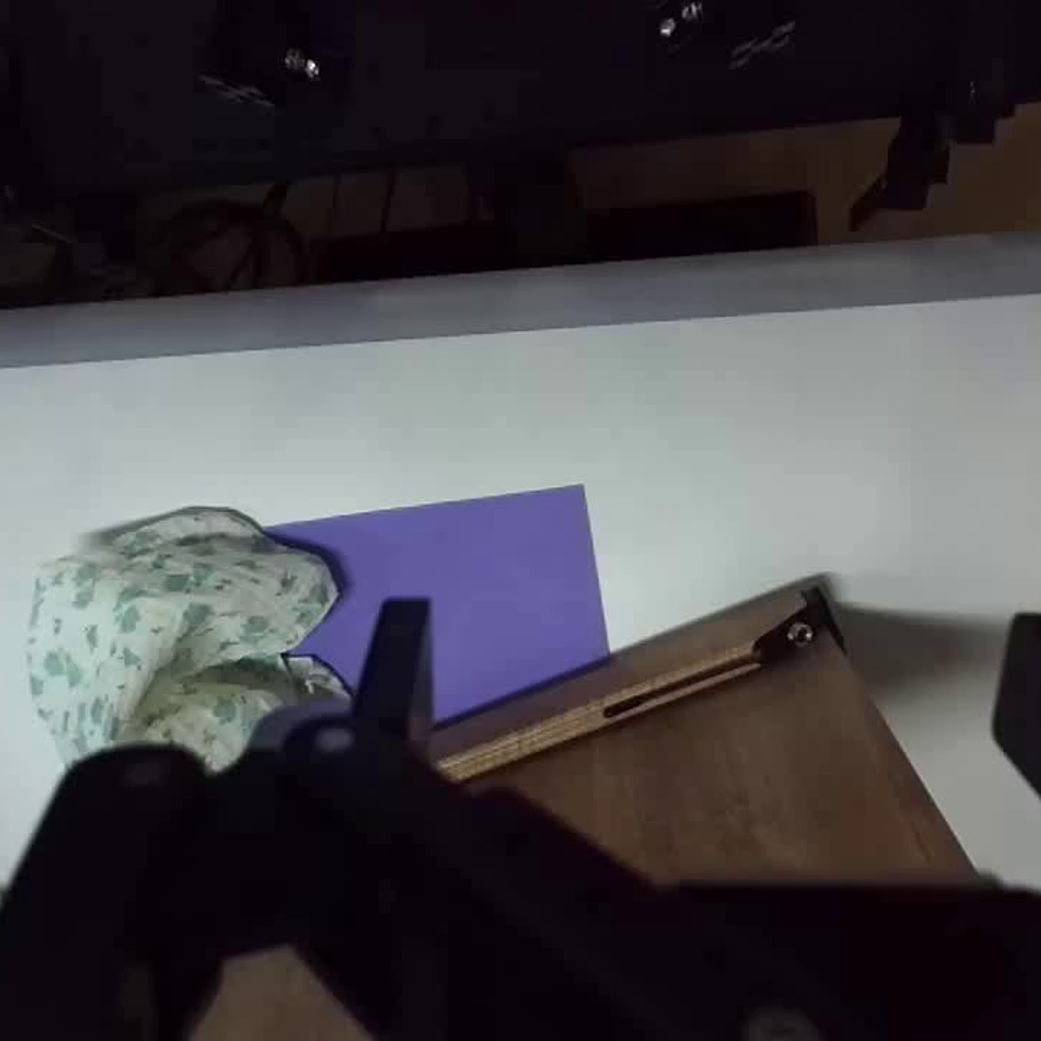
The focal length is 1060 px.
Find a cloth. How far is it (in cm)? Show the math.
Location: (174, 612)
Endpoints: (28, 653), (312, 630)
Apparent span = √((312 − 28)² + (653 − 630)²) = 285 px
Real span ≈ 15.3 cm
Distance from the camera = focal length × real span / apparent span = 1060 × 15.3 / 285 = 56.9 cm
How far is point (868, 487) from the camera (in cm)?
56.8
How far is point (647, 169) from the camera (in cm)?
122.7
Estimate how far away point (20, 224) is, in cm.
55.7
